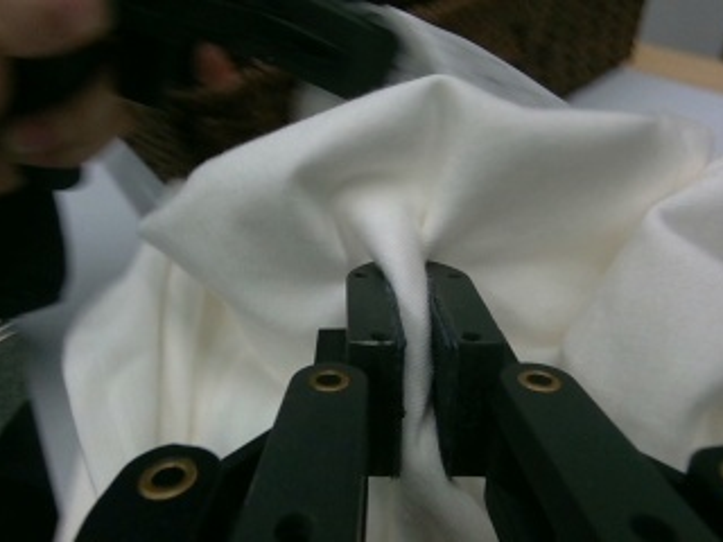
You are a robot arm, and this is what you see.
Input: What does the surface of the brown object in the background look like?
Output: It has a rough, woven texture like wicker.
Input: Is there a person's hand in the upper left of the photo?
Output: Yes, a blurry one.
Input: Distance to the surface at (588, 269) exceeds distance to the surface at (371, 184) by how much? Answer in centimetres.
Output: 3.4 cm
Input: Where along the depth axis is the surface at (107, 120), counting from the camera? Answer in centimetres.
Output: 17.5 cm
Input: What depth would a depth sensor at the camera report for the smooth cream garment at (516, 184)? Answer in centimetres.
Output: 12.3 cm
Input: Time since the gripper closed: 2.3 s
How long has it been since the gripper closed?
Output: 2.3 s
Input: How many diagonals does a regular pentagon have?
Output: A regular pentagon has five diagonals.
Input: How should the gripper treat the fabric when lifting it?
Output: Pinch a fold firmly and lift slowly.
